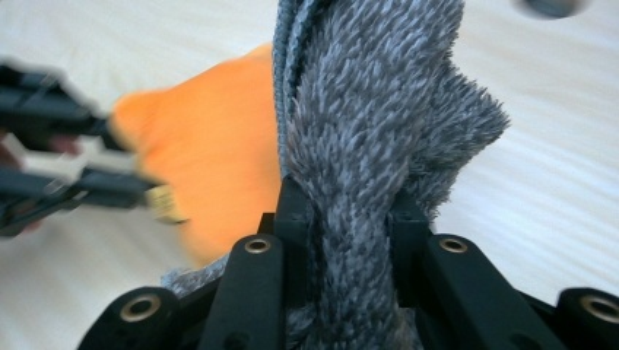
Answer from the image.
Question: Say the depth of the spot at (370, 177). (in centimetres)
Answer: about 8.0 centimetres

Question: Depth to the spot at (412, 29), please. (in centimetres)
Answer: about 8.0 centimetres

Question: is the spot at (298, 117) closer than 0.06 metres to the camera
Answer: no

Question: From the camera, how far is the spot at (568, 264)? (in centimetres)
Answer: about 18.2 centimetres

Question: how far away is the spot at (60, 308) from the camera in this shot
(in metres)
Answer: about 0.211 metres

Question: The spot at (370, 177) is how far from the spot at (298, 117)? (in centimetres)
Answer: about 2.6 centimetres

